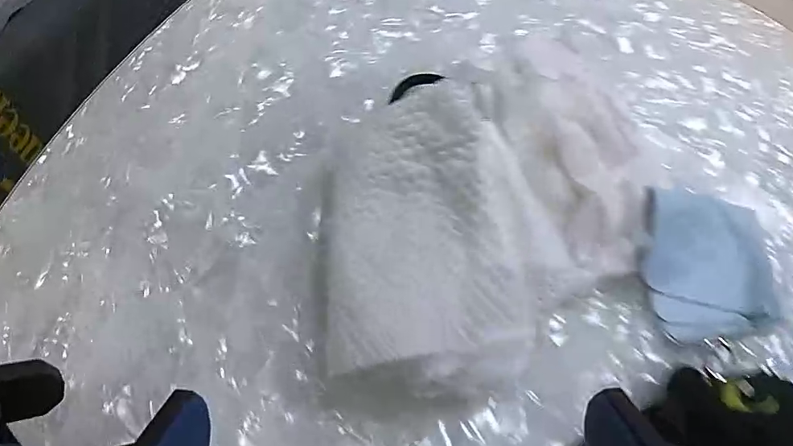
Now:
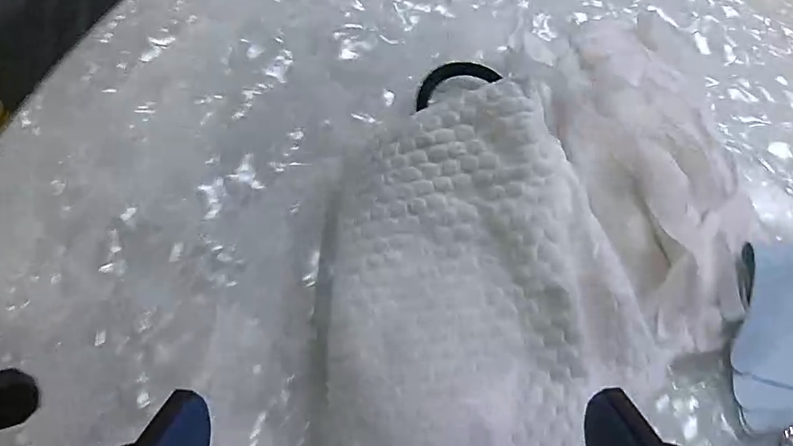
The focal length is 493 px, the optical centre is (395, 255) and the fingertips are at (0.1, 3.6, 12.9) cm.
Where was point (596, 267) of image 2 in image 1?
[523, 209]
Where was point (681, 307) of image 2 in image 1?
[595, 237]
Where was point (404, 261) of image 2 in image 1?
[380, 207]
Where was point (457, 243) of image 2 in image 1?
[418, 193]
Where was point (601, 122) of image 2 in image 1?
[529, 108]
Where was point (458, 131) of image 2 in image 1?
[415, 116]
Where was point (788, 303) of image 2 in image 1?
[699, 239]
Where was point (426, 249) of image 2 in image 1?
[395, 199]
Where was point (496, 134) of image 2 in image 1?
[440, 115]
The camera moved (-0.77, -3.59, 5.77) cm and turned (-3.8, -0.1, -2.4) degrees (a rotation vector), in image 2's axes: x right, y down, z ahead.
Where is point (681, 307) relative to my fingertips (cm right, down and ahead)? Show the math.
In image 1: (595, 237)
Lens distortion: too large to triangulate
Depth ≈ 14.9 cm
Right of the camera ≈ 9.9 cm
Down from the camera ≈ 1.8 cm
From the fingertips = (right, down, depth) - fingertips = (9.9, 1.8, 14.9) - (0.1, 3.6, 12.9) = (9.8, -1.8, 2.0) cm
Between the fingers? no
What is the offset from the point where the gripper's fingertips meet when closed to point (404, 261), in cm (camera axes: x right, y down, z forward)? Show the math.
In image 1: (380, 207)
Lens distortion: small
Without the rotation = (380, 207) rotated by (3.8, 0.1, 2.4) degrees = (383, 173)
Parallax in y = 173 - 261 = -88 px
Pixels from centre = 173 - 255 = -82 px
Depth = (focal length * move down - pixels from centre * move ahead) / parallax = (493 * (-3.59) - (-82) * 5.77) / (-88) = (-1769.87 - (-473.14)) / (-88) = -1296.73 / (-88) = 14.7 cm
Right of the camera = (x - centre x) * depth / focal length = (404 - 395) * 14.7 / 493 = 0.3 cm
Down from the camera = (y - centre y) * depth / focal length = (261 - 255) * 14.7 / 493 = 0.2 cm
From the fingertips = (right, down, depth) - fingertips = (0.3, 0.2, 14.7) - (0.1, 3.6, 12.9) = (0.2, -3.4, 1.8) cm
Between the fingers? no
